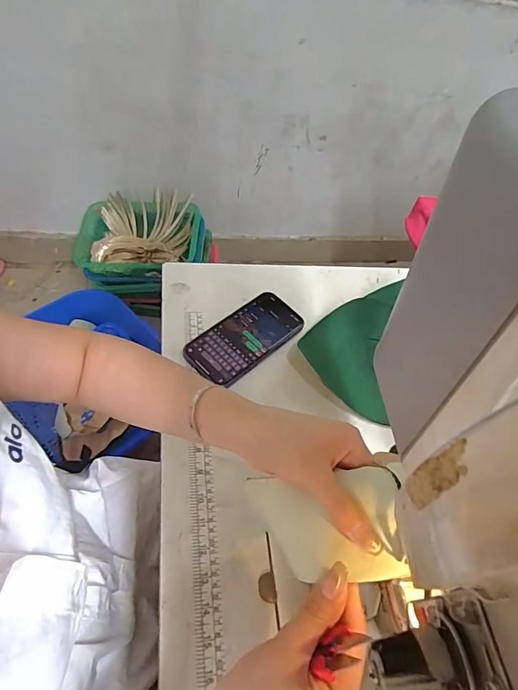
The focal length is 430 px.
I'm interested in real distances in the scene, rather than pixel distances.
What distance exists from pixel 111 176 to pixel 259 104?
57.4 cm

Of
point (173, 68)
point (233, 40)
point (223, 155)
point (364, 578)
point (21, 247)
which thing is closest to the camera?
point (364, 578)

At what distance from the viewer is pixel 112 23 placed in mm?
1153

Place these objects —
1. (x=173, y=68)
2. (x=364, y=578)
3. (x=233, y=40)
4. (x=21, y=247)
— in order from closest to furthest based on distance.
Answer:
(x=364, y=578), (x=233, y=40), (x=173, y=68), (x=21, y=247)

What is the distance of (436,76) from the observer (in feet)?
4.239

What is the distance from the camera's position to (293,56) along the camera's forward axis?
1180 mm

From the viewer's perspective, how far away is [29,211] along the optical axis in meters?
1.524

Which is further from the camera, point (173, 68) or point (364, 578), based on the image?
point (173, 68)

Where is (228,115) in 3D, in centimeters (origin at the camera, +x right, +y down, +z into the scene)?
(-9.0, -69.7, 129.7)

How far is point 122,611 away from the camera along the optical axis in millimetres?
537

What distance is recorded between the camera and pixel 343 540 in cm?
28.9

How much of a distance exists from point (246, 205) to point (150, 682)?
141.1 centimetres

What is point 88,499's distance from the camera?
56.8cm

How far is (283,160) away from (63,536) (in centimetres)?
138.7

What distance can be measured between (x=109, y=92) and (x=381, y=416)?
130.7 cm

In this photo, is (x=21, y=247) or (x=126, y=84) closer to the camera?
(x=126, y=84)

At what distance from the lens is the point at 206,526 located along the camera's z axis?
0.450m

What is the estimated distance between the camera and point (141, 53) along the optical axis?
1.202 metres

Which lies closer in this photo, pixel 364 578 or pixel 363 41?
pixel 364 578

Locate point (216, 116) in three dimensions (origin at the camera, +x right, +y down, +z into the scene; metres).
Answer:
(-0.128, -0.696, 1.304)

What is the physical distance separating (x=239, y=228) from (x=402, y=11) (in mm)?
829

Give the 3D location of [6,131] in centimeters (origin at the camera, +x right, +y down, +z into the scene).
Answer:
(-82.0, -69.4, 140.1)

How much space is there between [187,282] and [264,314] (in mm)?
128
